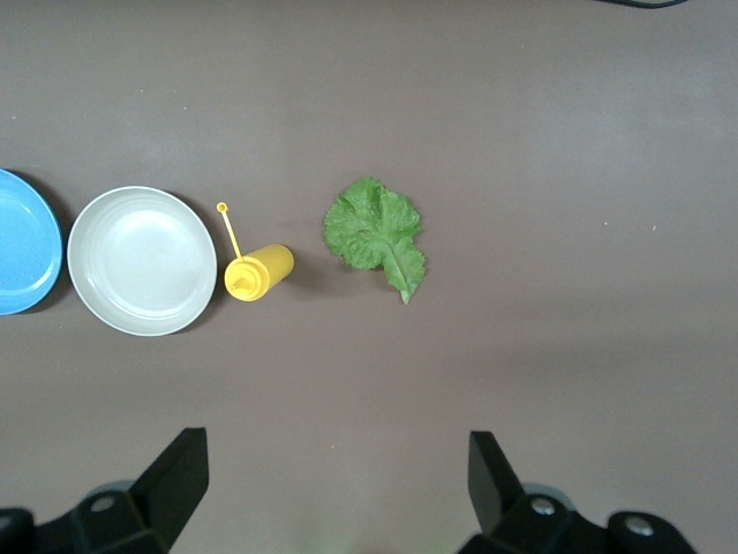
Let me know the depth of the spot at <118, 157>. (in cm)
58.2 centimeters.
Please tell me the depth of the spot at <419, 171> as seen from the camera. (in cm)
57.8 centimeters.
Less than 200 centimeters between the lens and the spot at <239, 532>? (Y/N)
Y.
